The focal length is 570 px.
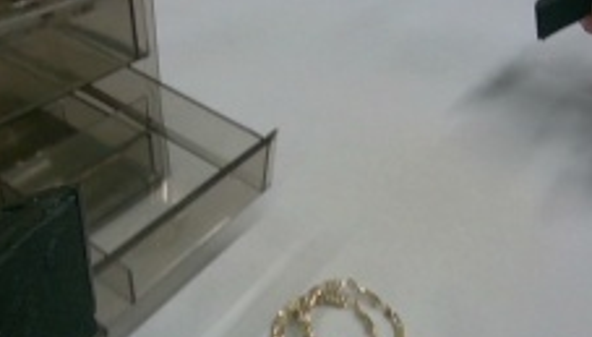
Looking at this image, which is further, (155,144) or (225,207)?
(155,144)

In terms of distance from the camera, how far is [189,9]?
456 millimetres

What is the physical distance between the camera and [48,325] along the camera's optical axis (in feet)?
0.248

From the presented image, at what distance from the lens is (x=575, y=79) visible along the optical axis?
1.340 ft

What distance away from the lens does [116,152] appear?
252 millimetres

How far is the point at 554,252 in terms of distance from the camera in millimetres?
271

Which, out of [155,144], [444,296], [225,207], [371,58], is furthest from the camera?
[371,58]

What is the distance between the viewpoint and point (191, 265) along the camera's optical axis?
0.251 m

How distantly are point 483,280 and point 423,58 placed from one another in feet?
0.694

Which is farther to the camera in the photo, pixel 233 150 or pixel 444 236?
pixel 444 236

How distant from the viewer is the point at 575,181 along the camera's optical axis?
316mm

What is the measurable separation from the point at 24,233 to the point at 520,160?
11.98 inches

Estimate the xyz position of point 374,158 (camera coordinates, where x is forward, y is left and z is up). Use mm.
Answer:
(320, -45, 6)

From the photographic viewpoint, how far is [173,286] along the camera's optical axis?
24.1 cm

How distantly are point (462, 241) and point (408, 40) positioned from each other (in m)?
0.215

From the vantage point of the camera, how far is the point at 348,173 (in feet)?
1.010

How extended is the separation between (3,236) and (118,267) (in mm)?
106

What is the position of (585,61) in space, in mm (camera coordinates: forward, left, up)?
(435, -226, 83)

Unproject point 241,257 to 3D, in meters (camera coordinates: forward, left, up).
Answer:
(0.256, 0.024, -0.040)

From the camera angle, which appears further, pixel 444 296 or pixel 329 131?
pixel 329 131

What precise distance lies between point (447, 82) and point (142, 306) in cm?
26.1

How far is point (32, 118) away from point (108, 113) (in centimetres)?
3.2

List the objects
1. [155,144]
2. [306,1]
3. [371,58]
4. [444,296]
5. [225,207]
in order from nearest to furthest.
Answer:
[225,207], [444,296], [155,144], [371,58], [306,1]
